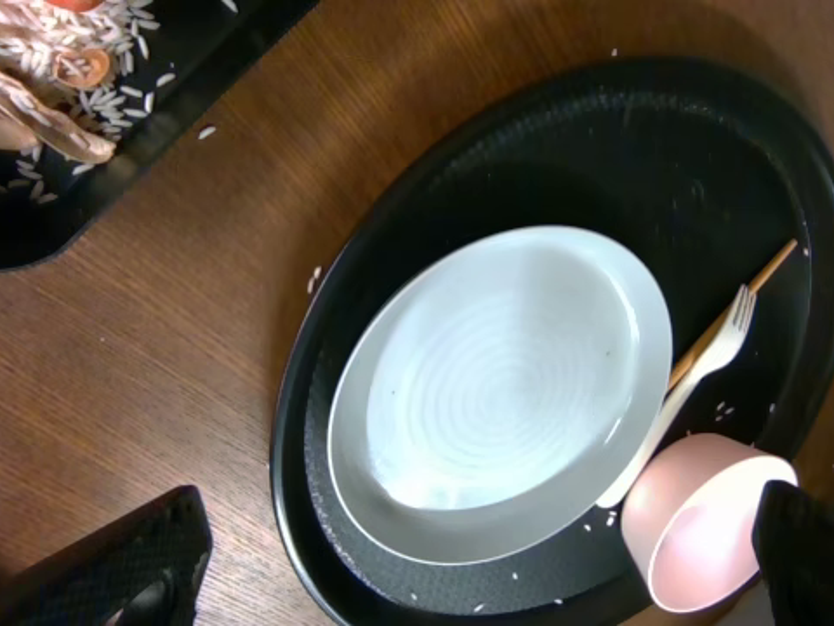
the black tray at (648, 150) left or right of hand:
right
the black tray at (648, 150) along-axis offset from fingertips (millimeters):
210
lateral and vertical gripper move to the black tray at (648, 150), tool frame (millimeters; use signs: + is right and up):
79, 23
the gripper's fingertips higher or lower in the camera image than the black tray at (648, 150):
lower
